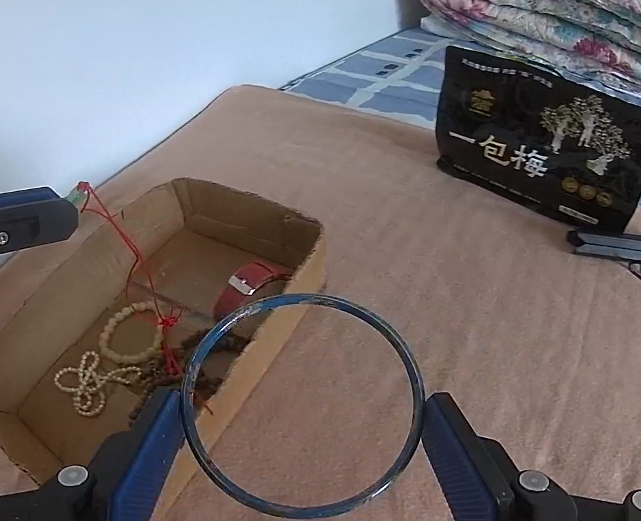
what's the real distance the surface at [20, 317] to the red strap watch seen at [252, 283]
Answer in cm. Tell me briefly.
That's roughly 18.5 cm.
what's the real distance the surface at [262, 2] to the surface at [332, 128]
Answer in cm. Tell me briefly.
That's roughly 28.4 cm.
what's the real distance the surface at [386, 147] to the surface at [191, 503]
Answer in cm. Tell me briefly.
That's roughly 43.5 cm.
